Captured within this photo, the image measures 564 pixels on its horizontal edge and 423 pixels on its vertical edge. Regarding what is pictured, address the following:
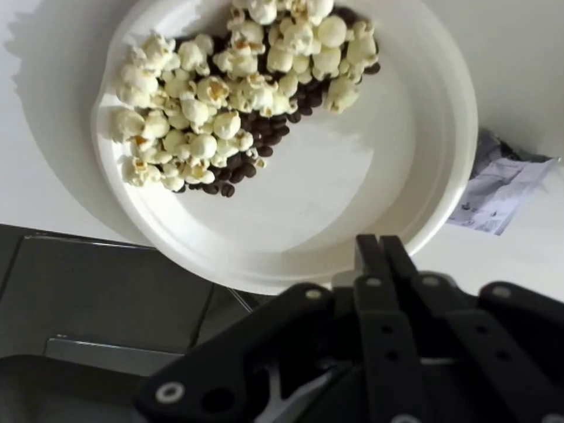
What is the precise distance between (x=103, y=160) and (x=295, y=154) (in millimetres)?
114

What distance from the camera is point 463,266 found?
0.32 metres

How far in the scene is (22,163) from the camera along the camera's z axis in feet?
0.94

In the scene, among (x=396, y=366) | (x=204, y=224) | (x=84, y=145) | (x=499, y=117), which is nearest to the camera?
(x=396, y=366)

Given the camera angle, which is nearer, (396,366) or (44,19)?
(396,366)

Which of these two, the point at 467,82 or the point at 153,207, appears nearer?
the point at 467,82

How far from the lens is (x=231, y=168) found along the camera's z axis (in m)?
0.28

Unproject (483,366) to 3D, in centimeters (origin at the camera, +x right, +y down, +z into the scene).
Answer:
(4.0, 3.1, 8.4)

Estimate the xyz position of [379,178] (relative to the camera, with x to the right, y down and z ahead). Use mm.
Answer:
(64, -22, 279)

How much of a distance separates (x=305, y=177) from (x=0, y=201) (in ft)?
0.69

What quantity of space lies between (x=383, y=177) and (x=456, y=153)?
0.160 ft

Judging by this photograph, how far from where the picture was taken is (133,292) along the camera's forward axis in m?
1.47

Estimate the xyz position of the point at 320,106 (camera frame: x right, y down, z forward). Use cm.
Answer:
(2.3, -6.2, 25.4)

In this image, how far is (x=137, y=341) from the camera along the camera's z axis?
1601mm

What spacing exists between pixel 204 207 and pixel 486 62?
196mm

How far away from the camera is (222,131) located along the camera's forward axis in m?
0.24

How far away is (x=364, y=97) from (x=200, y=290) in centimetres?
129.0

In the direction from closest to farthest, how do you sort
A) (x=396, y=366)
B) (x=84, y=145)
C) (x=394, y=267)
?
(x=396, y=366) → (x=394, y=267) → (x=84, y=145)

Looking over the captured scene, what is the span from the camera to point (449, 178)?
0.843 feet

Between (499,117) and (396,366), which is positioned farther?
(499,117)

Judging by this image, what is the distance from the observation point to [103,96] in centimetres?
23.6

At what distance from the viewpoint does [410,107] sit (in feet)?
0.81

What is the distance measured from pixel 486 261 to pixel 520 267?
1.13 inches
